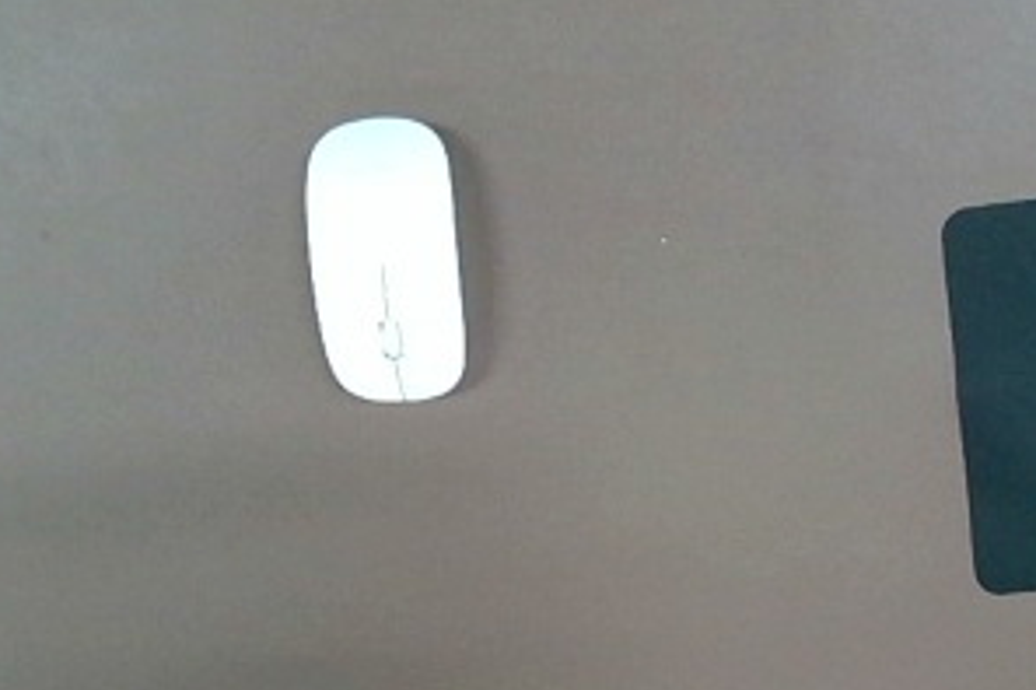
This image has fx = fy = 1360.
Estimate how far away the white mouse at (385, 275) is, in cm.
54.3
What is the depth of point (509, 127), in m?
0.540
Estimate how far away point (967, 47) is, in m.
0.532
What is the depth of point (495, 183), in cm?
54.4
